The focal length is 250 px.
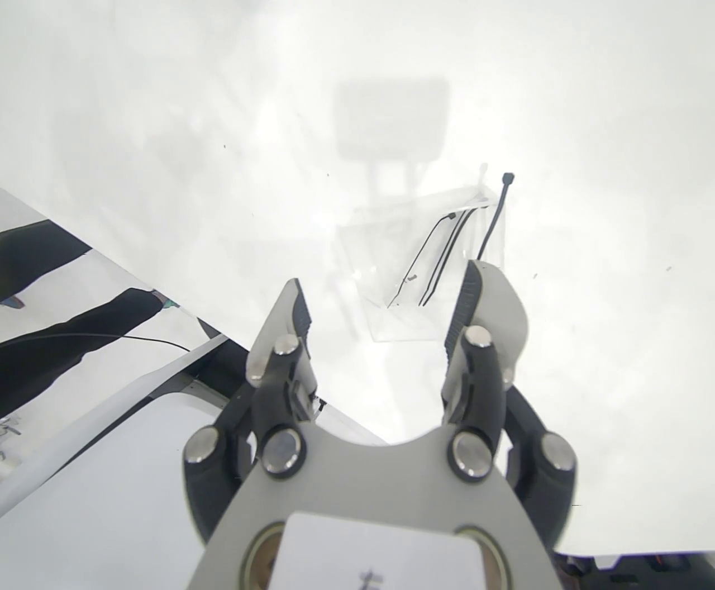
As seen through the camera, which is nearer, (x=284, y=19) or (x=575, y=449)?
(x=284, y=19)

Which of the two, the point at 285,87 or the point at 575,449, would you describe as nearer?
the point at 285,87

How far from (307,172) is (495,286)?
14.8 centimetres

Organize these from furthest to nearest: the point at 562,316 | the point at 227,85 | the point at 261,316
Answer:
the point at 261,316 > the point at 562,316 > the point at 227,85

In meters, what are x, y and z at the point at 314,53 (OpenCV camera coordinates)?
(-0.037, -0.129, 0.144)

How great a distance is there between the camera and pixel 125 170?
20.4 centimetres

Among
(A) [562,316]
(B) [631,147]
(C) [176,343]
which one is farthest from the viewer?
(C) [176,343]

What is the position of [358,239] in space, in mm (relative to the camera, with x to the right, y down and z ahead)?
(-16, -28, 196)

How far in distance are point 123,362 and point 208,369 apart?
1612mm

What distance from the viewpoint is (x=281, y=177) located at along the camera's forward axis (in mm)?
183

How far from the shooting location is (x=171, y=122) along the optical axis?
178mm

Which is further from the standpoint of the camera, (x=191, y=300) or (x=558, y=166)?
(x=191, y=300)

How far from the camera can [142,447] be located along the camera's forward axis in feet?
0.848

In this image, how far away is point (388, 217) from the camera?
183mm

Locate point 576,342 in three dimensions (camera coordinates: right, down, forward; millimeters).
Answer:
(162, 55, 203)

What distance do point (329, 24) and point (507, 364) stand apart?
0.188m

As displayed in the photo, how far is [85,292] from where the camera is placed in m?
1.356

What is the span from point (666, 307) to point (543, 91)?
0.173 metres

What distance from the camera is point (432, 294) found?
206 millimetres

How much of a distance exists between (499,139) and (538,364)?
18.9cm

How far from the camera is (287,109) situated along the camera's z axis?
0.526 ft

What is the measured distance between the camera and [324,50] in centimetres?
14.2
